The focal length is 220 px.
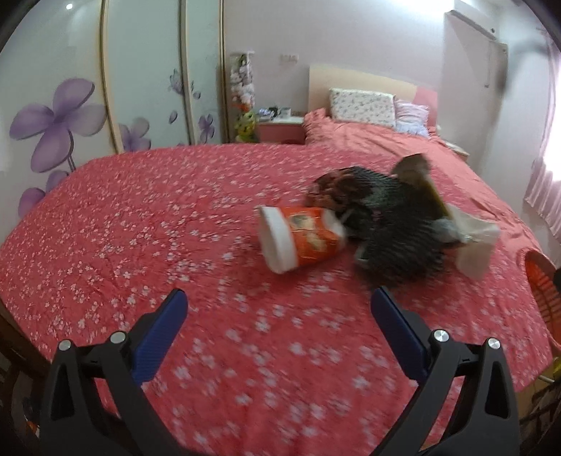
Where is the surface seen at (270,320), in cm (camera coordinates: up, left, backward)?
(-8.1, 0.9, -18.4)

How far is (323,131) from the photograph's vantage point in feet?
4.998

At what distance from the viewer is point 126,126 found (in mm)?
812

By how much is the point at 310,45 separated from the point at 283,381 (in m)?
2.452

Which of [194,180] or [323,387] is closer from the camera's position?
[323,387]

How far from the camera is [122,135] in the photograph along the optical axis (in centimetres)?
79.9

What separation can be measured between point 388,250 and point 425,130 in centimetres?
234.8

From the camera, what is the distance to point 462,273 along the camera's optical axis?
216mm

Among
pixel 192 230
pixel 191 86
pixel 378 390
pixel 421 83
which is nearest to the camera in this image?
pixel 378 390

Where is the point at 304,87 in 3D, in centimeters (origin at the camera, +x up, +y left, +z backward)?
(143.1, -24.7, -192.9)

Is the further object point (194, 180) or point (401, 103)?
point (401, 103)

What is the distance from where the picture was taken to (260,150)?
50.2 centimetres

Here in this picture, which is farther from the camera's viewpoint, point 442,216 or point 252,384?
point 442,216

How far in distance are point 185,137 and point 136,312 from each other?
1577 mm

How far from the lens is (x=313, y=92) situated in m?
1.876

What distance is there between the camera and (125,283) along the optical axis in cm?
20.1

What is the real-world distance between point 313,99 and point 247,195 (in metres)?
2.028

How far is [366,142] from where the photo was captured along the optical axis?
56.50 inches

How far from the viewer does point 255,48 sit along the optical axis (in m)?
1.678

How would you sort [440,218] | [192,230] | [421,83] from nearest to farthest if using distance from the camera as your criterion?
1. [440,218]
2. [192,230]
3. [421,83]

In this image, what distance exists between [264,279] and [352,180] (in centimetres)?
15.9

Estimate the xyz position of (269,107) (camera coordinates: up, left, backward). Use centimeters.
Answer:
(126.4, 11.2, -208.4)

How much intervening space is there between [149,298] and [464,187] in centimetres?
155.8
